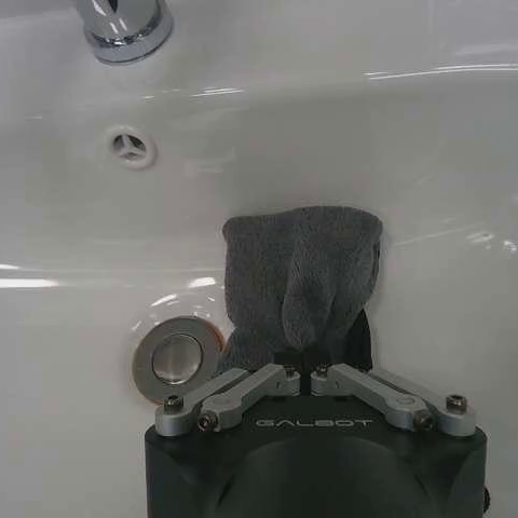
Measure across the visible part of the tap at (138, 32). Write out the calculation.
Real span ~ 4.4 cm
Endpoints: (84, 32), (171, 32)
Apparent span = 171 - 84 = 87 px
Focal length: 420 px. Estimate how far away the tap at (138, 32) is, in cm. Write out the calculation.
Distance from the camera = focal length * real span / apparent span = 420 * 4.4 / 87 = 21.2 cm
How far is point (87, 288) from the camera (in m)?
0.277
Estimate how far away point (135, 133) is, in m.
0.212
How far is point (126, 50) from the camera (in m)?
0.216
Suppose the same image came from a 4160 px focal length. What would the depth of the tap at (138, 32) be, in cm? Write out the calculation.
Distance from the camera = focal length * real span / apparent span = 4160 * 4.4 / 87 = 210.4 cm
